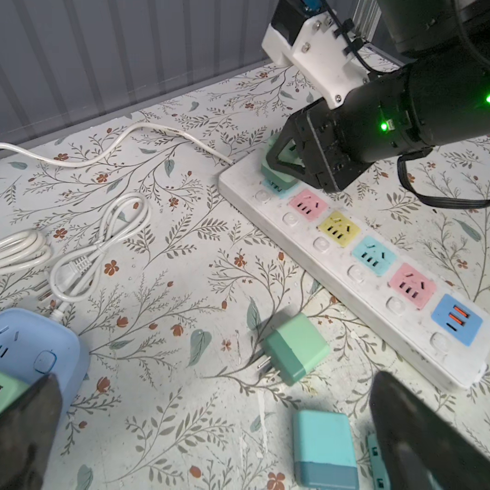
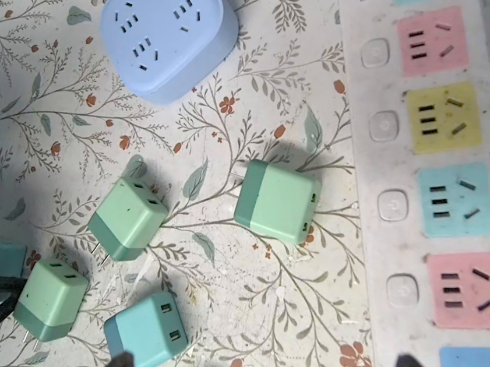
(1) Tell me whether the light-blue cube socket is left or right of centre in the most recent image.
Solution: left
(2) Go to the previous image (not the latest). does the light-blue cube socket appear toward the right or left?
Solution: right
